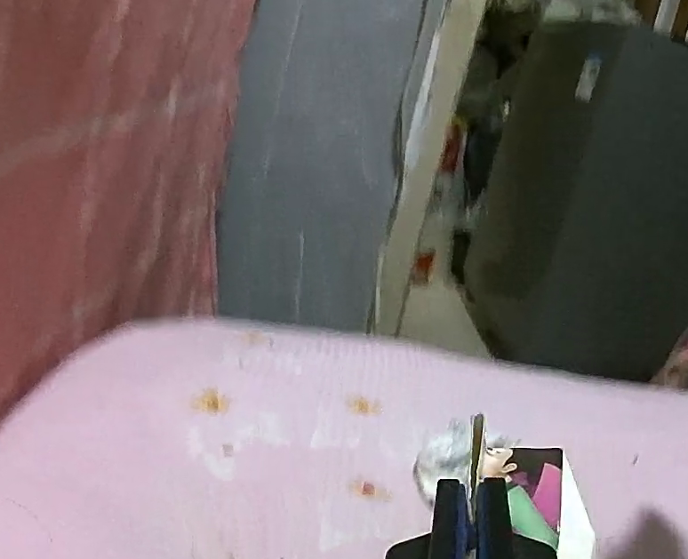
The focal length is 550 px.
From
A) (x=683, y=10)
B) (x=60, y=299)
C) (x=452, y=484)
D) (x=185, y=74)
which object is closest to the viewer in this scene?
(x=452, y=484)

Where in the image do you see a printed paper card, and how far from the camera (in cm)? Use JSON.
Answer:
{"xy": [540, 495], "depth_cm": 13.0}

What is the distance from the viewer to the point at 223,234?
2.154 feet

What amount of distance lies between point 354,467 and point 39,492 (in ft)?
0.400

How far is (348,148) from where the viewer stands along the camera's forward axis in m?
0.619

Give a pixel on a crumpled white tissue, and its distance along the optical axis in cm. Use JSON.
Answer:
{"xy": [447, 459], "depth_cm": 20.1}

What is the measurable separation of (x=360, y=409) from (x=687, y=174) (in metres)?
1.044

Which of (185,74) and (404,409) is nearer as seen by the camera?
(404,409)

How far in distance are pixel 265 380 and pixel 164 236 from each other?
0.711 ft

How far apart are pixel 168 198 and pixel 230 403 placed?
0.229 m

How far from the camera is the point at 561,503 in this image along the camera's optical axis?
12.9 cm

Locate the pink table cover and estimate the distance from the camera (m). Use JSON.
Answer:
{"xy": [149, 468], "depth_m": 0.180}

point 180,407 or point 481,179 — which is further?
point 481,179

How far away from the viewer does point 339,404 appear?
9.21 inches

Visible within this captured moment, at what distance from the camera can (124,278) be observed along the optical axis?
13.73 inches

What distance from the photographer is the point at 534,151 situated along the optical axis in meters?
1.193

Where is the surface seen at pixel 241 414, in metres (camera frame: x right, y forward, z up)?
(-0.043, 0.215, -0.053)

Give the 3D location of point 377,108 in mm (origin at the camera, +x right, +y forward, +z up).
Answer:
(32, 601, 194)

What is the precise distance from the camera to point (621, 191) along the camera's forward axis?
97.7 cm

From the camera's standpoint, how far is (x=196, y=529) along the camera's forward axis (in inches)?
6.30
